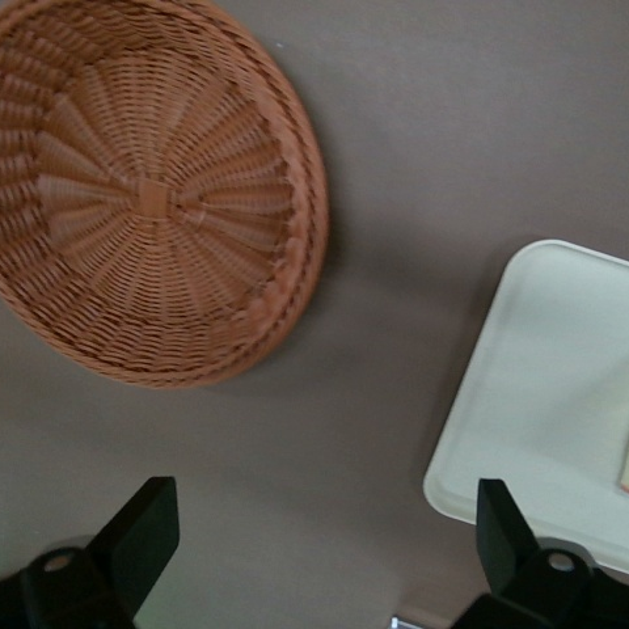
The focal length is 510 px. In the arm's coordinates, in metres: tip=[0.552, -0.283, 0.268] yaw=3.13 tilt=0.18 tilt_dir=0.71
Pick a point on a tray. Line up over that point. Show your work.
Tray: at (541, 419)
Where the gripper would land: (397, 293)
Error right in the image ≈ 0.125 m
Error up in the image ≈ -0.110 m
Image right, in the arm's axes = (cos(yaw), sin(yaw)) = (cos(3.13), sin(3.13)) = (-1.000, 0.012)
Image up, in the arm's axes = (-sin(yaw), cos(yaw)) = (-0.012, -1.000)
Move = error right · image right + error up · image up = 0.125 · (-1.000, 0.012) + (-0.110) · (-0.012, -1.000) = (-0.124, 0.112) m
New position = tip + move = (0.552, -0.283) + (-0.124, 0.112) = (0.428, -0.171) m
Distance to move = √((-0.124)² + 0.112²) = 0.167 m
Lined up to begin with (within 0.02 m)? 0.167 ≥ 0.02, so no
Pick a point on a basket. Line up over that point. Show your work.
Basket: at (139, 176)
Where the gripper would land: (397, 293)
Error right in the image ≈ -0.205 m
Error up in the image ≈ 0.095 m
Image right, in the arm's axes = (cos(yaw), sin(yaw)) = (cos(3.13), sin(3.13)) = (-1.000, 0.012)
Image up, in the arm's axes = (-sin(yaw), cos(yaw)) = (-0.012, -1.000)
Move = error right · image right + error up · image up = -0.205 · (-1.000, 0.012) + 0.095 · (-0.012, -1.000) = (0.204, -0.097) m
New position = tip + move = (0.552, -0.283) + (0.204, -0.097) = (0.756, -0.380) m
Distance to move = √(0.204² + (-0.097)²) = 0.226 m
Lined up to begin with (within 0.02 m)? 0.226 ≥ 0.02, so no
